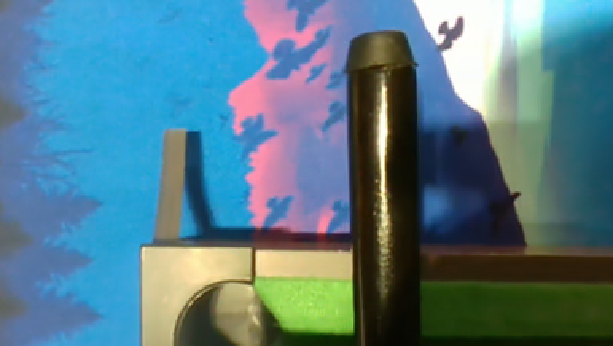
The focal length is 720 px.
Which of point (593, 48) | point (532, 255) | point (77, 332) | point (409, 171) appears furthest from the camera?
point (593, 48)

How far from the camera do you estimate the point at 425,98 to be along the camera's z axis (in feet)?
1.048

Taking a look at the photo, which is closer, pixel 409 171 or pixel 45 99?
pixel 409 171

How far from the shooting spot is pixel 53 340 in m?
0.302

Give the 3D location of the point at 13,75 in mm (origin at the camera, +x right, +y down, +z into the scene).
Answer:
(-125, -42, 306)

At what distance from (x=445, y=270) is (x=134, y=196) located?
0.139m

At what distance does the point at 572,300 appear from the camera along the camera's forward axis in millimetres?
245

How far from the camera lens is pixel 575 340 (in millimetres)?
262

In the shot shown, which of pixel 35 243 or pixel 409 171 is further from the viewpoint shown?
pixel 35 243

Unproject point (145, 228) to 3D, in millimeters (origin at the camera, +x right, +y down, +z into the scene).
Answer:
(-70, 24, 308)

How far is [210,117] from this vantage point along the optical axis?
0.312 metres

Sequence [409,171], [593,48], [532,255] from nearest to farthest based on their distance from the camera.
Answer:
[409,171]
[532,255]
[593,48]

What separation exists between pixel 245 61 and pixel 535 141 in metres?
0.131

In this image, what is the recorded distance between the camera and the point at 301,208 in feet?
1.027

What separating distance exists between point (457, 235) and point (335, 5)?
0.113m

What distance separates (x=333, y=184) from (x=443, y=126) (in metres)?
0.054

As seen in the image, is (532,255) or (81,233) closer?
(532,255)

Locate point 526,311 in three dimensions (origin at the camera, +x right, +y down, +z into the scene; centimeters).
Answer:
(7.4, 4.7, 24.4)

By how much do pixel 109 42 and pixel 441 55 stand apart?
0.144m

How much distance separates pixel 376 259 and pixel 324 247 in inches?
3.73

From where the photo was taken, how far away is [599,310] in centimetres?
24.7

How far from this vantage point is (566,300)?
245 mm

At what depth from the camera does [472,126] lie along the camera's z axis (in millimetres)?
321
